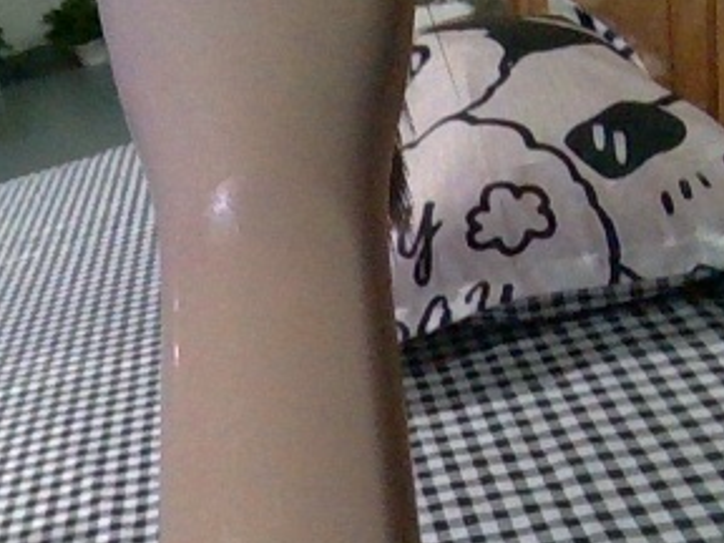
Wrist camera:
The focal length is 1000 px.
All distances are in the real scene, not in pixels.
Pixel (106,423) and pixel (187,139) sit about 853 mm from each other.
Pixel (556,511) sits 696 mm from the camera.
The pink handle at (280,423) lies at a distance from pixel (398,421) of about 12 mm.
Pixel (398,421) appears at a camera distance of 92 mm.
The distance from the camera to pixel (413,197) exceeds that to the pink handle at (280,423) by 782 mm.
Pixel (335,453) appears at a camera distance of 86 mm.
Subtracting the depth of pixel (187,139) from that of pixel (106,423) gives 809 mm.
